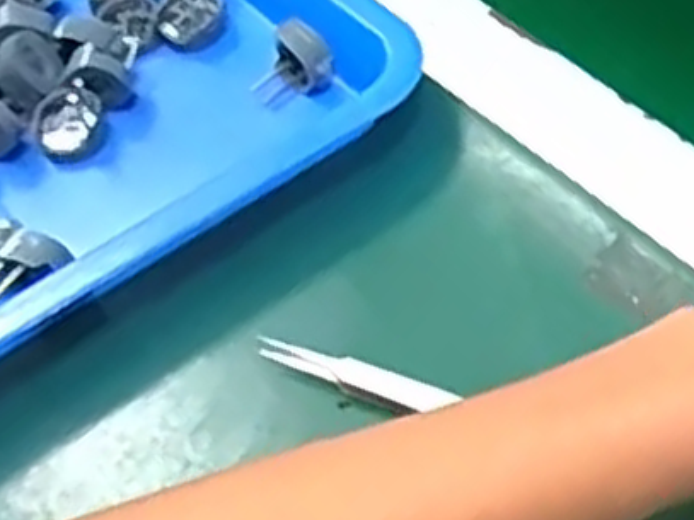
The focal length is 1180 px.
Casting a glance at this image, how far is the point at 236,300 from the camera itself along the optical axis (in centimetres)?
43.0

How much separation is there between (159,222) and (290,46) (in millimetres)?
100

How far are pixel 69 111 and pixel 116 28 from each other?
54 mm

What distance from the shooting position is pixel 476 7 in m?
0.511

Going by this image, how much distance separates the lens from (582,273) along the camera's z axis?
0.400m

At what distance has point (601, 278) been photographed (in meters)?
0.399

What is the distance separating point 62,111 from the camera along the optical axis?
0.490m

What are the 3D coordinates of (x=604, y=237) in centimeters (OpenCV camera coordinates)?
(8.9, -0.7, 40.2)

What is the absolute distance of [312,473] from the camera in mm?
290

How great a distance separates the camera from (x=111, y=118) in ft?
1.593

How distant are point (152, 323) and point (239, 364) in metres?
0.036

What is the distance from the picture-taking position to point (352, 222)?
0.439 m

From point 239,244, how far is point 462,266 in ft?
0.281

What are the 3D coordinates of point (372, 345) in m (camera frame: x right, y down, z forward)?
(0.010, 0.029, 0.416)

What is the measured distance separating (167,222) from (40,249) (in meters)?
0.044

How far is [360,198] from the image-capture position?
44.5 cm

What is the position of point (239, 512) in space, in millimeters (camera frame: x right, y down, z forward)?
(-23, 57, 281)
